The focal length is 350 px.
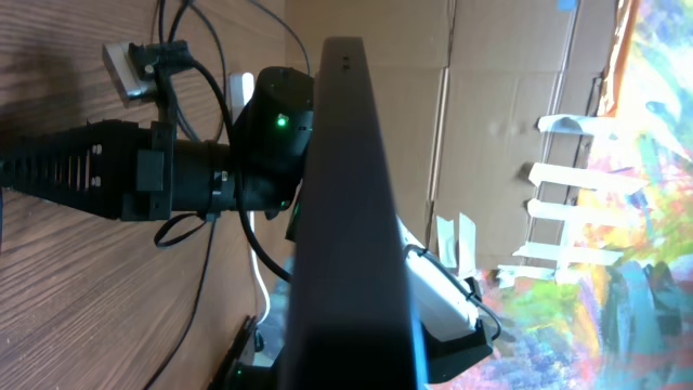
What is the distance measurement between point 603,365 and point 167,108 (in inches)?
61.44

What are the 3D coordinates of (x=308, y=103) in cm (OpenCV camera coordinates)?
(-2.9, -6.7, 25.6)

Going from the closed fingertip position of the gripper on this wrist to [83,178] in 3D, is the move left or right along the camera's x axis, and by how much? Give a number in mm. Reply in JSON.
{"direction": "left", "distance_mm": 170}

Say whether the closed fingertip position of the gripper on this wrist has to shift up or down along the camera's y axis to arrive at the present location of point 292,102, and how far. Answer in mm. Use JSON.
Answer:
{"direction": "up", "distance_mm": 100}

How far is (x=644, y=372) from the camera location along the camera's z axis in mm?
1222

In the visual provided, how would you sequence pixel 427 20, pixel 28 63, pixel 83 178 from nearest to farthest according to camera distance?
pixel 83 178 < pixel 28 63 < pixel 427 20

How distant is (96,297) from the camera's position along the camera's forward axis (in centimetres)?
32.2

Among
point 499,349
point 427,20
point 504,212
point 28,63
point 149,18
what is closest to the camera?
point 28,63

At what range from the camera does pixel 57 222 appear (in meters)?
0.277

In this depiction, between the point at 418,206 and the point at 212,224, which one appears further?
the point at 418,206

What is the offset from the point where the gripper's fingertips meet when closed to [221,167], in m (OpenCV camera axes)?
(-0.096, -0.055, 0.175)

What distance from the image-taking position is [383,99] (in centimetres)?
98.6

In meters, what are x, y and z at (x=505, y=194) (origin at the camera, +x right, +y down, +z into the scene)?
(0.470, -0.004, 1.048)

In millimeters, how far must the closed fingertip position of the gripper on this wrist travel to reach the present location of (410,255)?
272

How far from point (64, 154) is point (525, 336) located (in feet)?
4.469

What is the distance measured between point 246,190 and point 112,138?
97mm

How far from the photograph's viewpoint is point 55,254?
27.7 centimetres

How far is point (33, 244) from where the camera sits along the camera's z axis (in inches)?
10.12

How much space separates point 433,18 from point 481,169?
434 millimetres

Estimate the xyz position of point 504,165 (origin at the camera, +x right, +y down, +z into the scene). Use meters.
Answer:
(0.454, -0.088, 1.020)

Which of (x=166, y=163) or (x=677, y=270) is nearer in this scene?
(x=166, y=163)

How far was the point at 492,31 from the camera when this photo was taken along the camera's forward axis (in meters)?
0.914

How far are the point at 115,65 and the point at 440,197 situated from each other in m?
0.935

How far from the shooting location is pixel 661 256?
1084 millimetres

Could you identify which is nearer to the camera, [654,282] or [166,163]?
[166,163]

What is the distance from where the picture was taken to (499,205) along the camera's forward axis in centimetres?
105.9

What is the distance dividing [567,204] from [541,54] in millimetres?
441
